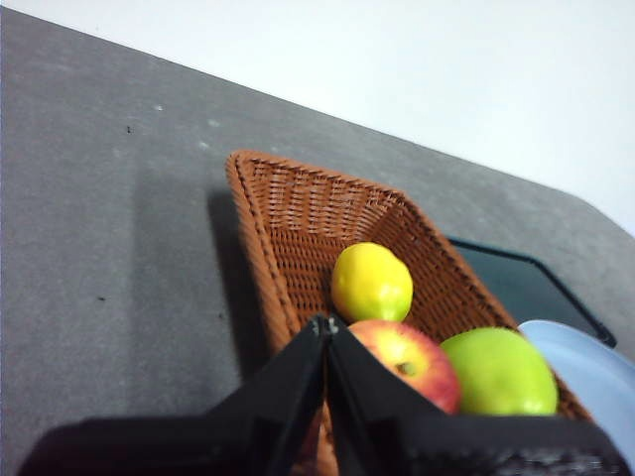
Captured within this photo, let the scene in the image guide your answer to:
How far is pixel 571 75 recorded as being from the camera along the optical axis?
0.89 meters

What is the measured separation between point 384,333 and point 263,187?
0.648ft

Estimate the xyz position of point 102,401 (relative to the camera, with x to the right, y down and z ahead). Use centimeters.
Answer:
(-10.9, 8.0, 22.2)

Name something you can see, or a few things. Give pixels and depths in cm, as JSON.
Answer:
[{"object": "basket", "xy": [298, 213], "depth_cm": 41.0}, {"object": "red apple", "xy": [407, 359], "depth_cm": 22.4}, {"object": "lemon", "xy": [370, 282], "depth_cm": 30.3}, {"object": "green fruit", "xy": [500, 371], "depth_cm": 24.5}]

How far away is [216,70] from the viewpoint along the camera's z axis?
0.71 m

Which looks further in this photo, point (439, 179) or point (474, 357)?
point (439, 179)

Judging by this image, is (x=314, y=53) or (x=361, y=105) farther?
(x=361, y=105)

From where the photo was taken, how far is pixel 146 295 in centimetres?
28.8

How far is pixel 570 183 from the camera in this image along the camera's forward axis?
3.523ft

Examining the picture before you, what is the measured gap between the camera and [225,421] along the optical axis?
0.186 feet

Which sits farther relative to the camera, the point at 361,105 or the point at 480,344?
the point at 361,105

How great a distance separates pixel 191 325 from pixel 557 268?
1.821 ft

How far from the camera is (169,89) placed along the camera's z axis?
1.914 ft

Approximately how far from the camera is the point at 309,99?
0.78m

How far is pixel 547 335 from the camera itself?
43.8 centimetres

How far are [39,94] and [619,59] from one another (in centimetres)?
99.5

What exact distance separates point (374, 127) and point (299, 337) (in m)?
0.78

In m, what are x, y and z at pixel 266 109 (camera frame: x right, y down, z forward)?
(-0.089, -0.196, 0.683)
